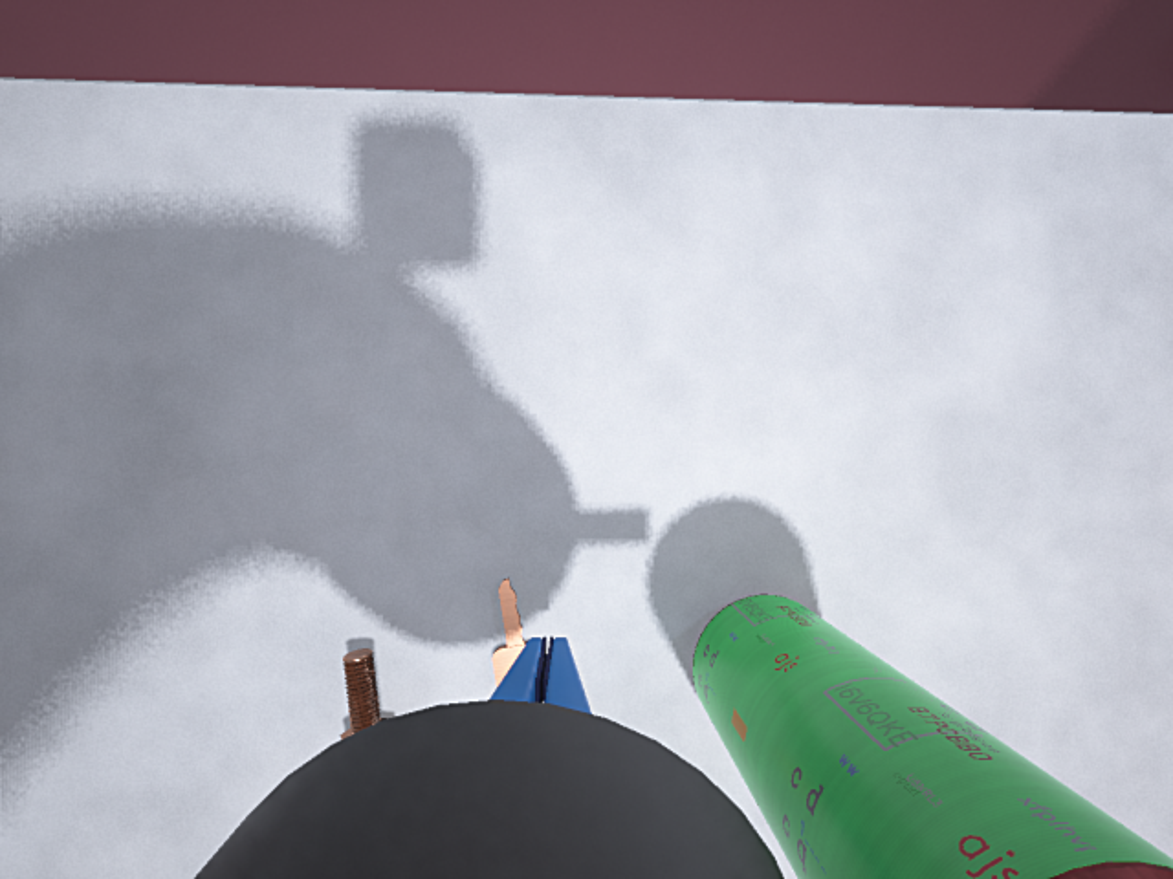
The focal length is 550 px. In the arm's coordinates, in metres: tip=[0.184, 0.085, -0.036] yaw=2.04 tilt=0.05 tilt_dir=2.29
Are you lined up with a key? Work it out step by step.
Key: pixel (512, 632)
Where the gripper would land: (549, 617)
Offset right in the picture ≈ -0.013 m
Offset up in the picture ≈ -0.005 m
Picture right, in the arm's axes = (cos(yaw), sin(yaw)) = (cos(2.04), sin(2.04)) = (-0.452, 0.892)
Picture up, in the arm's axes = (-sin(yaw), cos(yaw)) = (-0.892, -0.452)
Move = offset right × picture right + offset up × picture up = -0.013 × (-0.452, 0.892) + (-0.005) × (-0.892, -0.452) = (0.010, -0.009) m
Target = tip + move = (0.184, 0.085) + (0.010, -0.009) = (0.194, 0.076) m
Length of the move = √(0.010² + (-0.009)²) = 0.013 m
Lined up (within 0.02 m)? 0.013 < 0.02, so yes
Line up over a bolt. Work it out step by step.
Bolt: pixel (361, 691)
Where the gripper would land: (549, 617)
Offset right in the picture ≈ -0.063 m
Offset up in the picture ≈ -0.020 m
Picture right, in the arm's axes = (cos(yaw), sin(yaw)) = (cos(2.04), sin(2.04)) = (-0.452, 0.892)
Picture up, in the arm's axes = (-sin(yaw), cos(yaw)) = (-0.892, -0.452)
Move = offset right × picture right + offset up × picture up = -0.063 × (-0.452, 0.892) + (-0.020) × (-0.892, -0.452) = (0.046, -0.047) m
Target = tip + move = (0.184, 0.085) + (0.046, -0.047) = (0.230, 0.038) m
Length of the move = √(0.046² + (-0.047)²) = 0.066 m
Lined up already (within 0.02 m)? 0.066 ≥ 0.02, so no
